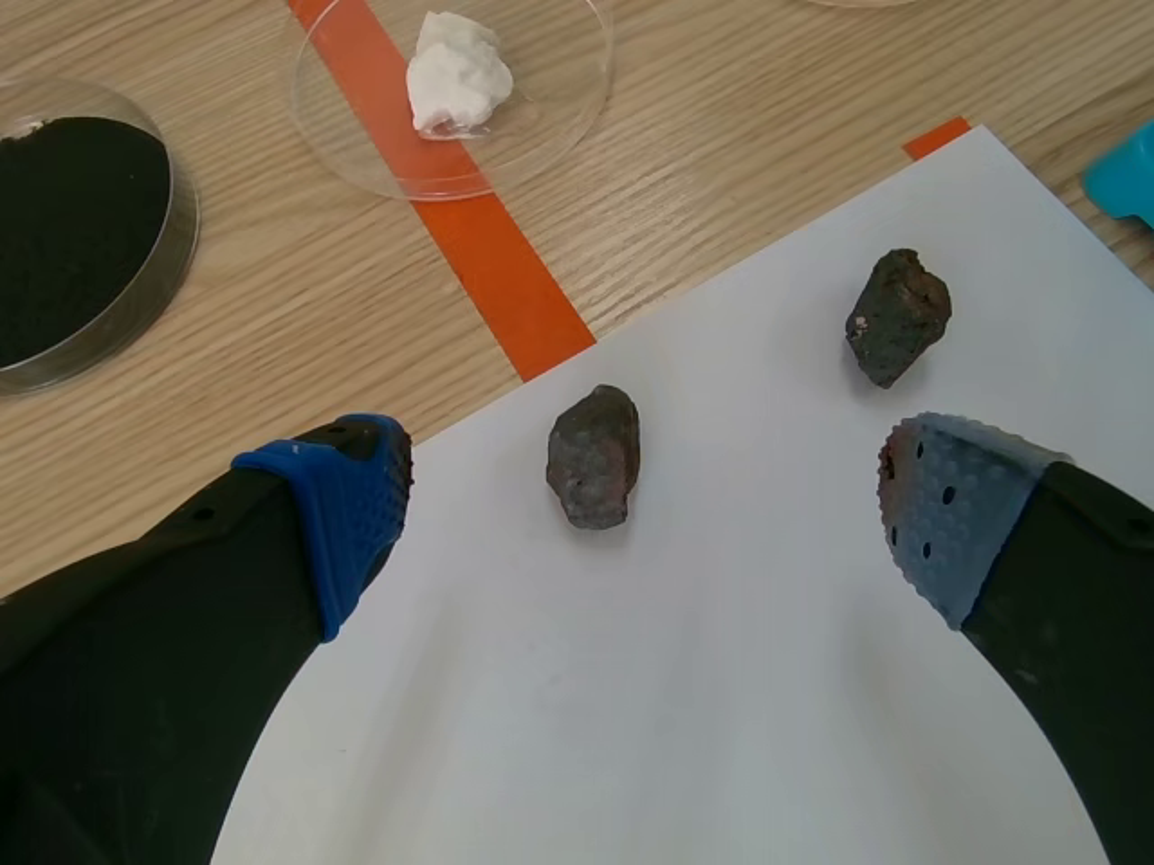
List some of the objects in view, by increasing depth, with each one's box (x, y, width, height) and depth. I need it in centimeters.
1. blue plastic object: [878, 413, 191, 216], 9.8 cm
2. blue plastic object: [233, 414, 178, 228], 9.8 cm
3. dark brown rock: [546, 386, 94, 144], 13.7 cm
4. white paper sheet: [215, 130, 939, 735], 14.3 cm
5. dark brown rock: [846, 250, 106, 137], 14.4 cm
6. orange tape strip: [292, 0, 303, 380], 17.2 cm
7. white crumpled tissue: [406, 13, 108, 126], 18.0 cm
8. orange tape strip: [903, 117, 69, 43], 18.2 cm
9. black powder: [0, 117, 169, 251], 18.5 cm
10. clear petri dish: [0, 79, 200, 316], 20.1 cm
11. clear petri dish: [285, 0, 328, 200], 20.2 cm

